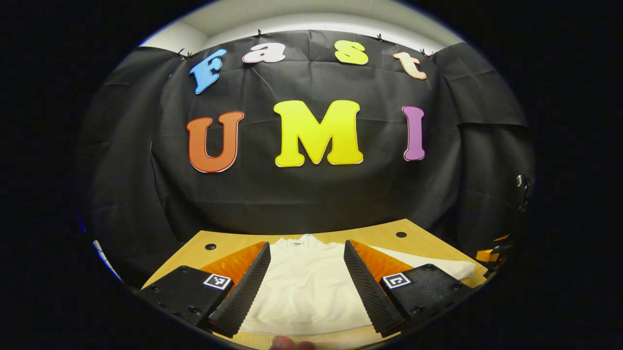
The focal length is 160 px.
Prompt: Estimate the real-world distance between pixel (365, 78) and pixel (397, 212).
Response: about 71.8 centimeters

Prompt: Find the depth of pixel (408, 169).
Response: about 59.1 centimeters

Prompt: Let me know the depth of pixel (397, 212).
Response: about 65.0 centimeters

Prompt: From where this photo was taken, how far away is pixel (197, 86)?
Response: about 49.0 centimeters

